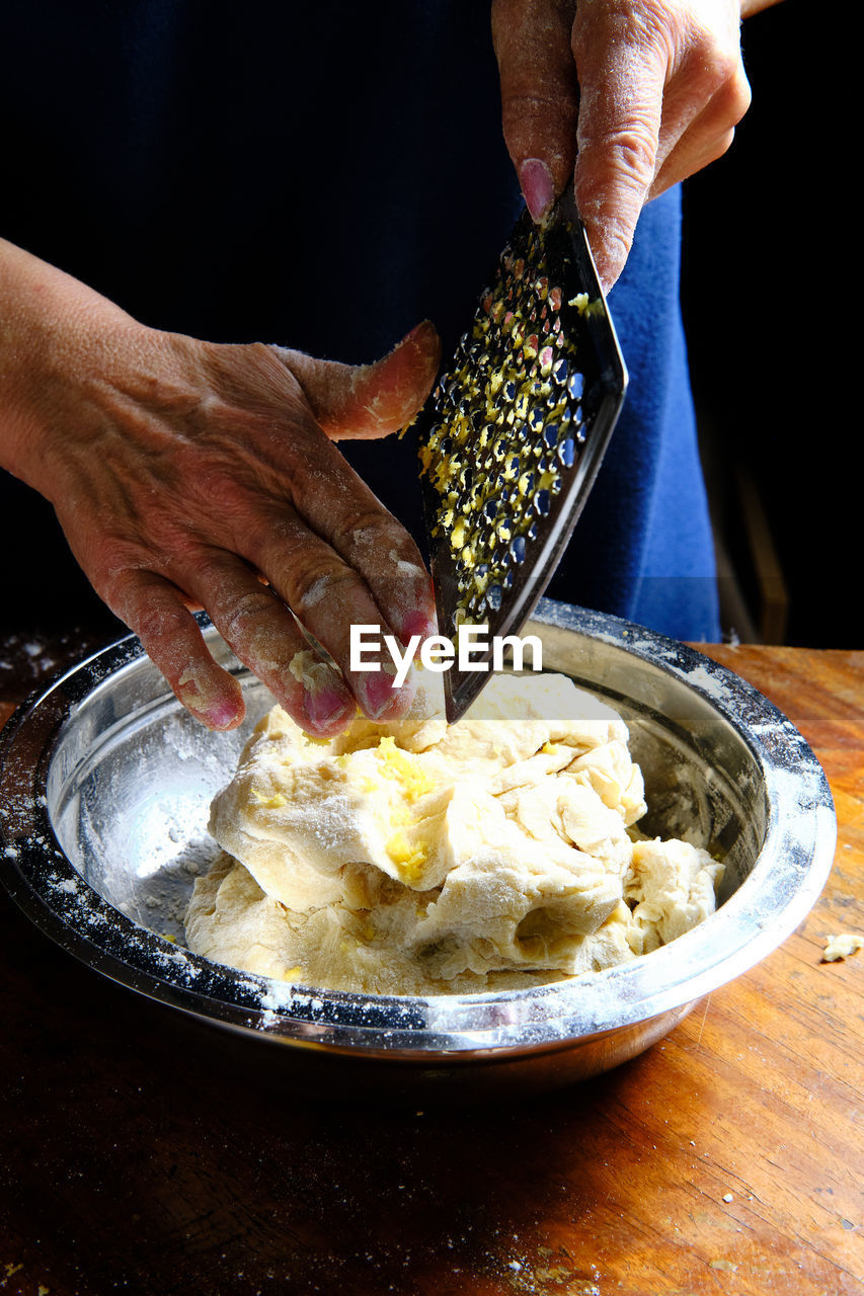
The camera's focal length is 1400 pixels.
Measured from the camera, the metal grater @ column 518, row 433 is 52.0 centimetres away.
